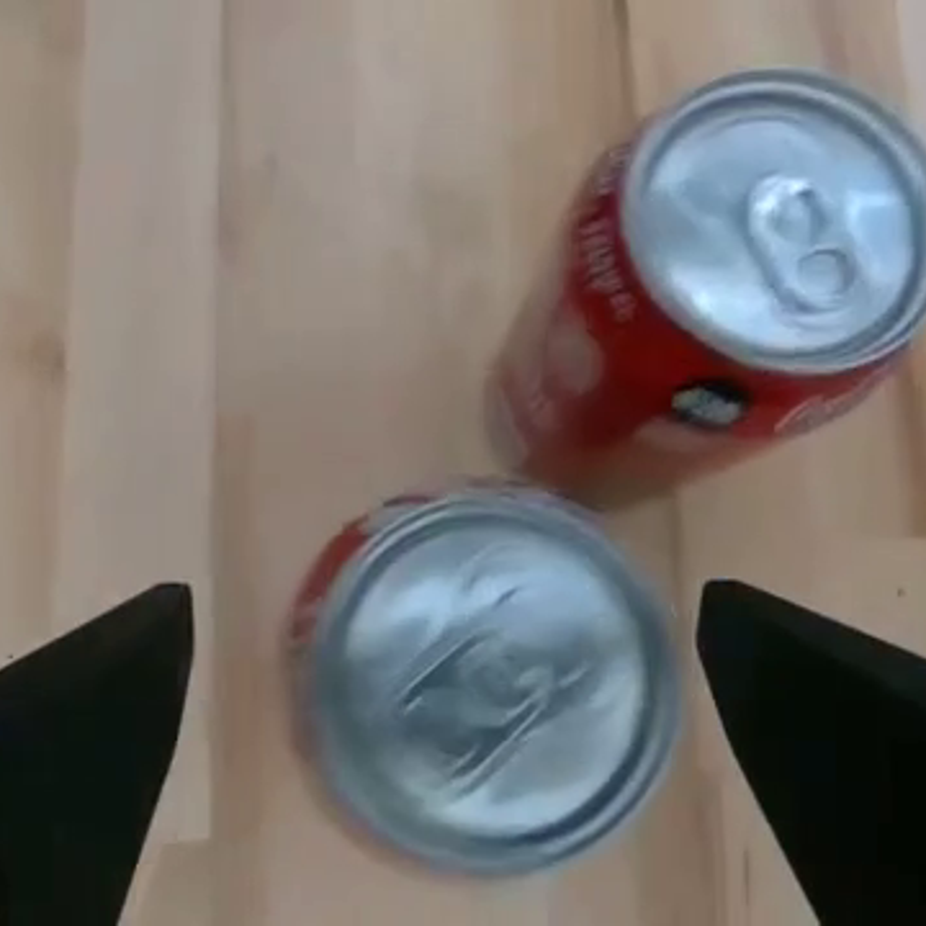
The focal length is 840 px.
Looking at the picture, what's the actual width of the grey can at (482, 654)?
(a) 6 centimetres
(b) 9 centimetres
(c) 3 centimetres
a
Length of the straight line joining the red can at (729, 307) and the grey can at (482, 654)?
(a) 3 centimetres
(b) 7 centimetres
b
Can you tell how far the grey can at (482, 654) is from the camera?
(a) 18 centimetres
(b) 12 centimetres
b
